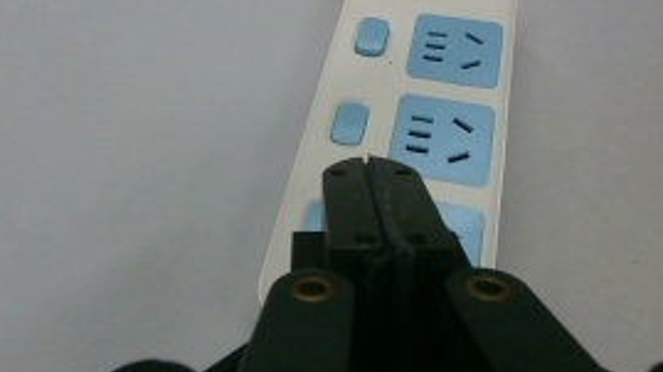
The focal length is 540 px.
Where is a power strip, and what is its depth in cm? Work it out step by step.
Location: (412, 94)
Edge pixels: (307, 127), (503, 143)
Size in pixels = √((503 − 307)² + (143 − 127)²) = 197 px
Actual size ≈ 7.1 cm
Depth = focal length × actual size / size in pixels = 540 × 7.1 / 197 = 19.5 cm
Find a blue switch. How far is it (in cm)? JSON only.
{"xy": [370, 38], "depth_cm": 21.4}
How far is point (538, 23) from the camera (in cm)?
25.7
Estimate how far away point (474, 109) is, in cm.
19.6
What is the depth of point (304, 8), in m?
0.270
